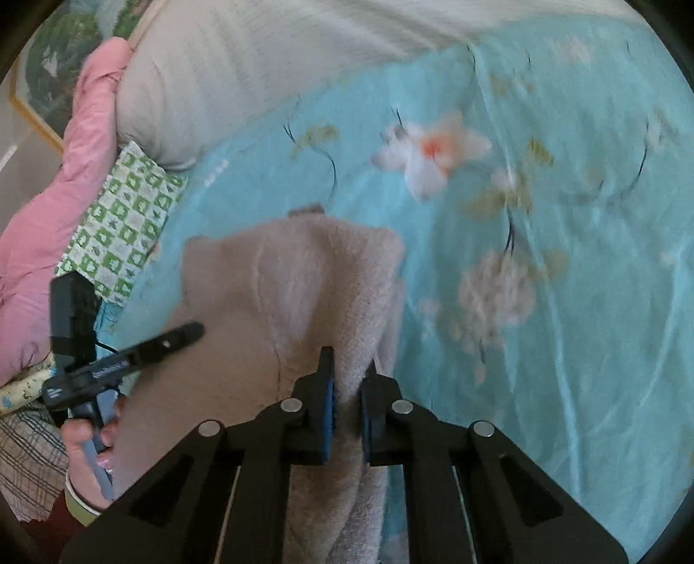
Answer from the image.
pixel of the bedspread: (564, 347)
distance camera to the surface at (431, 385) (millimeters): 124
